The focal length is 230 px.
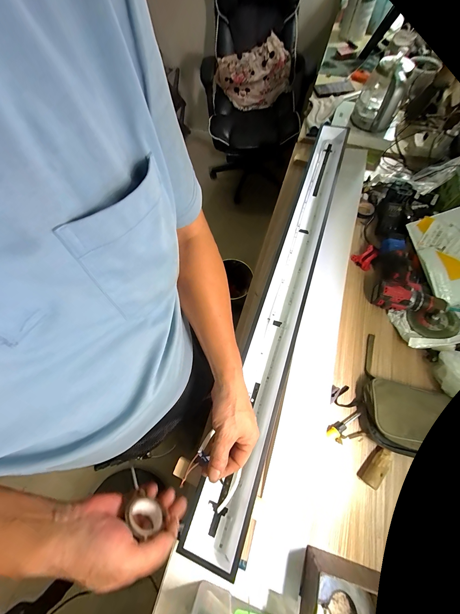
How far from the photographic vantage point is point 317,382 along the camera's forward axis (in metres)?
0.522

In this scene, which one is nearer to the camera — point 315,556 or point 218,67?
point 315,556

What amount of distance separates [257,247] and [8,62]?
150.2 cm

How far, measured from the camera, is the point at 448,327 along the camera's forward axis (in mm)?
535

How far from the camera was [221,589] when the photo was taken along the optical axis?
0.417 metres

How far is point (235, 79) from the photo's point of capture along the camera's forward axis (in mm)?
1306

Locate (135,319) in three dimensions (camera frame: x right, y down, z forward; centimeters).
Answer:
(-9.3, 1.2, 22.1)

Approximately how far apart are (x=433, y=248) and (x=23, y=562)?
880 mm

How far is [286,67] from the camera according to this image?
4.092 ft

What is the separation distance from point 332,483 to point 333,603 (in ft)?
0.538

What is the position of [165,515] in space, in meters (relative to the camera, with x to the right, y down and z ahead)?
(-0.088, 0.282, 0.305)

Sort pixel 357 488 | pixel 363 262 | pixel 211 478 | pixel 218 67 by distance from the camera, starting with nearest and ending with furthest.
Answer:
pixel 211 478, pixel 357 488, pixel 363 262, pixel 218 67

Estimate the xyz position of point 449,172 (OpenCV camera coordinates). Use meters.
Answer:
(0.612, -0.375, 0.636)

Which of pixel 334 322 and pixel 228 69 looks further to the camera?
pixel 228 69

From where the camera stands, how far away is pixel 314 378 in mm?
527

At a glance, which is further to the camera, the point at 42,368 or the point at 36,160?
the point at 42,368

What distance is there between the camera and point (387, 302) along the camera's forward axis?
0.552 metres

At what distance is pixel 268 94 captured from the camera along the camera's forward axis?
4.406 ft

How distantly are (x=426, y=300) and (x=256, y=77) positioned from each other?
1519mm

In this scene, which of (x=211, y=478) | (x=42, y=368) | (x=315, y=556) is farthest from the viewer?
(x=315, y=556)

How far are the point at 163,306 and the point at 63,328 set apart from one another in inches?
3.71

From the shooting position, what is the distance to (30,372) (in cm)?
15.5

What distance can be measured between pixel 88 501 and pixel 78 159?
356 mm
